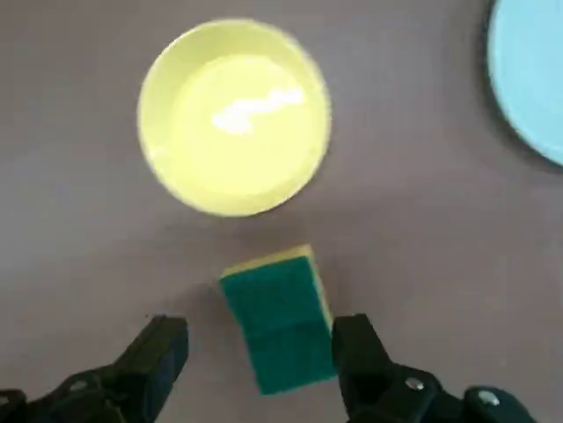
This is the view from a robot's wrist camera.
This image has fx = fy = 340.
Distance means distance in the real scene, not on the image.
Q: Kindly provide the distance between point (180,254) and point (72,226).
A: Roughly 3.5 inches
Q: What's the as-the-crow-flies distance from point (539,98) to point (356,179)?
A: Roughly 5.6 inches
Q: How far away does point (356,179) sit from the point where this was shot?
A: Roughly 10.2 inches
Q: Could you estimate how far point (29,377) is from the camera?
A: Roughly 11.6 inches
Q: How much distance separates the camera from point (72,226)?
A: Roughly 10.7 inches
